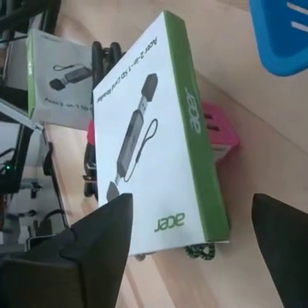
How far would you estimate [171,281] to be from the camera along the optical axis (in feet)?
0.632

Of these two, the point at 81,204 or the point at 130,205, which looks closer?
the point at 130,205

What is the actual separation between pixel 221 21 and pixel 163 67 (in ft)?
0.222

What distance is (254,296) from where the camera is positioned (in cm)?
13.7

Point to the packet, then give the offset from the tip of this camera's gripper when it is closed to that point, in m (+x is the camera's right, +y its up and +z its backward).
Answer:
(148, 146), offset (-0.018, 0.023, -0.031)

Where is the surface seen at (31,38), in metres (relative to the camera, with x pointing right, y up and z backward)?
(-0.116, 0.109, -0.268)

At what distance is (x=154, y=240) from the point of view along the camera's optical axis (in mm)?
126

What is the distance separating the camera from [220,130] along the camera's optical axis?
0.498 ft

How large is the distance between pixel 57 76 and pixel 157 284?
193 millimetres

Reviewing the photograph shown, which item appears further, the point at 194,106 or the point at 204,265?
the point at 204,265

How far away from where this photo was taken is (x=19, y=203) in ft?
11.775

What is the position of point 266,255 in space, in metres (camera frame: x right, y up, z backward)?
(0.038, -0.035, -0.093)

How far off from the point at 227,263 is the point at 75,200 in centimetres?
26.7

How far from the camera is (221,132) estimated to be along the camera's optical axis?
0.495ft

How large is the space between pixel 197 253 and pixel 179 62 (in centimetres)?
10.0

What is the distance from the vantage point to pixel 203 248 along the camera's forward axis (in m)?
0.145

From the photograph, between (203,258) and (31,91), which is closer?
(203,258)

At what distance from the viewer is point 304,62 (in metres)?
0.066
